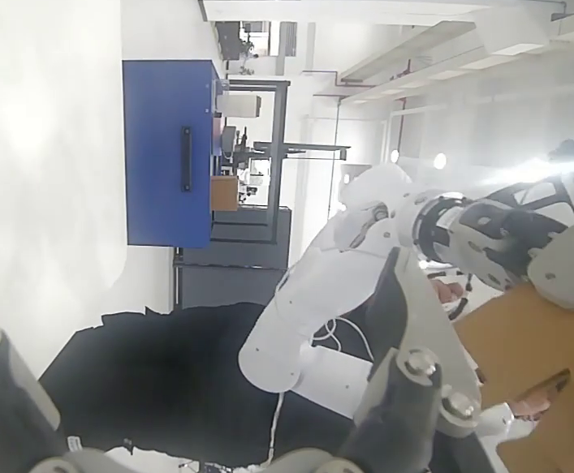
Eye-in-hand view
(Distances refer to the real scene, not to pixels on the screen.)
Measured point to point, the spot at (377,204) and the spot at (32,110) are thirty-seven centimetres apart.
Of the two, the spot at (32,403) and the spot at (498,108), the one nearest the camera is the spot at (32,403).
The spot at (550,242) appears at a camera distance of twenty-nine centimetres.
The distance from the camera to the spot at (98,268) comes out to fifty-five centimetres.
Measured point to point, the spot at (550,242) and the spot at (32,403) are thirty-two centimetres apart.
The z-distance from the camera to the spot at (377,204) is forty-five centimetres.
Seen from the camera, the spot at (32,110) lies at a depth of thirty-four centimetres.
